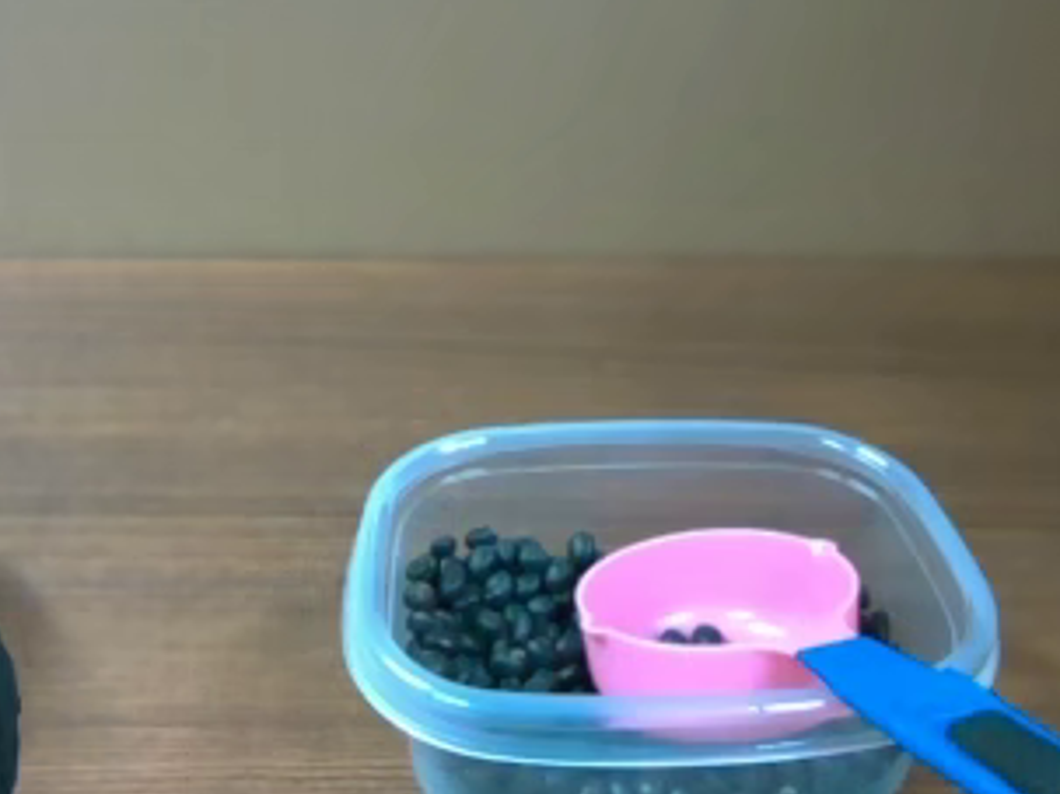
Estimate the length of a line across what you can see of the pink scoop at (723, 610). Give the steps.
Real size ~ 7.2 cm
Edge pixels: (579, 616), (859, 605)
Size in pixels = sqrt((859 - 579)**2 + (616 - 605)**2) = 280 px
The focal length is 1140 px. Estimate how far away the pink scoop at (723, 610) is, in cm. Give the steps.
Depth = focal length * real size / size in pixels = 1140 * 7.2 / 280 = 29.3 cm
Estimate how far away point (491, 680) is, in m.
0.29
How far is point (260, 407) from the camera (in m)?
0.48
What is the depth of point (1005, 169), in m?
0.64
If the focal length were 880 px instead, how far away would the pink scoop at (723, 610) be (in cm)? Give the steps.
Depth = focal length * real size / size in pixels = 880 * 7.2 / 280 = 22.6 cm
